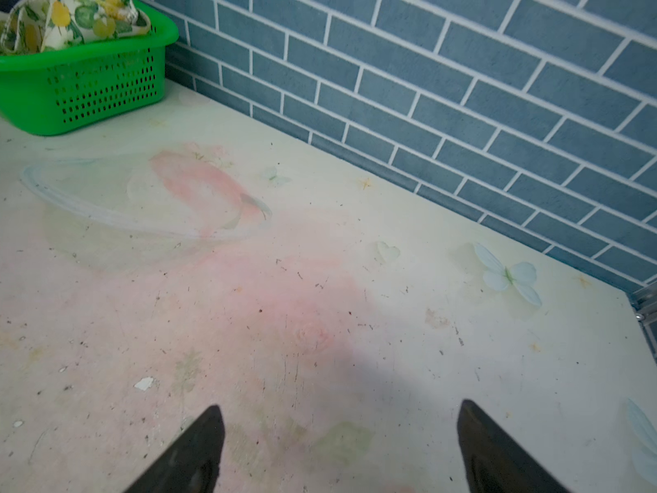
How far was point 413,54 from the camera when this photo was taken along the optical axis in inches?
15.30

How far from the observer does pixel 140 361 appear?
9.09 inches

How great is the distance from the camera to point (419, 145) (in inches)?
18.09

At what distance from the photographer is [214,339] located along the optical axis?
0.256 metres

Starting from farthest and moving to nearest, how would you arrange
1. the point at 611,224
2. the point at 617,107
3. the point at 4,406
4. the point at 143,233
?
the point at 611,224 > the point at 617,107 > the point at 143,233 > the point at 4,406

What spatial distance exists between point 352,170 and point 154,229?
0.307 metres

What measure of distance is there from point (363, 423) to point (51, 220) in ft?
1.202

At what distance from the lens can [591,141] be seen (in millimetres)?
370

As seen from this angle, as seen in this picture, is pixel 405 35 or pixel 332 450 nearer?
pixel 332 450

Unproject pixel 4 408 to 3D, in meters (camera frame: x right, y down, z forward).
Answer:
(-0.227, 0.106, 0.195)

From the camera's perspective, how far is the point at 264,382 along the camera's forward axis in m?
0.243

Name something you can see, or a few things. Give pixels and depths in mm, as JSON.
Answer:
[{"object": "lemon skirt", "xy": [42, 26], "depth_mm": 330}, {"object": "basket", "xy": [63, 102], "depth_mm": 349}]

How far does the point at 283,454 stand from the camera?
0.214 meters

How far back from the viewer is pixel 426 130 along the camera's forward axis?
0.439 m

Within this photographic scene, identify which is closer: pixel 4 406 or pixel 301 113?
pixel 4 406

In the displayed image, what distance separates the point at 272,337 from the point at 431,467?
17.5 centimetres

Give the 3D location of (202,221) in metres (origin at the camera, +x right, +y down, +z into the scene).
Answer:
(-0.151, -0.027, 0.335)

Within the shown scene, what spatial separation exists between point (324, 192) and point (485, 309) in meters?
0.268
